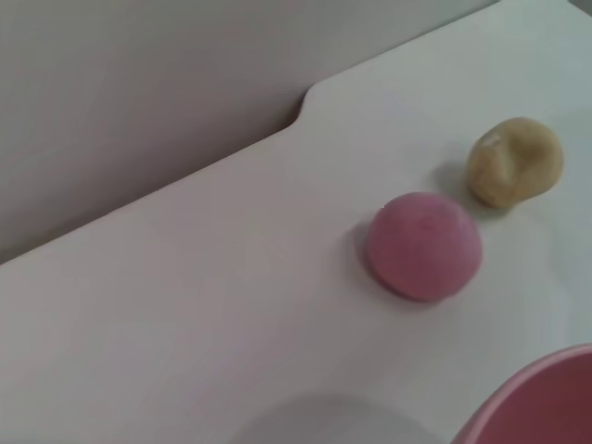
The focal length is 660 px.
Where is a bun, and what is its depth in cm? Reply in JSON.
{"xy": [516, 160], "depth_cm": 43.0}
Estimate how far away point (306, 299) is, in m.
0.37
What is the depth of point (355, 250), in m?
0.40
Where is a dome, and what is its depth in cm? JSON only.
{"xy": [424, 246], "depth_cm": 36.2}
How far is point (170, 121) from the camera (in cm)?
39.7
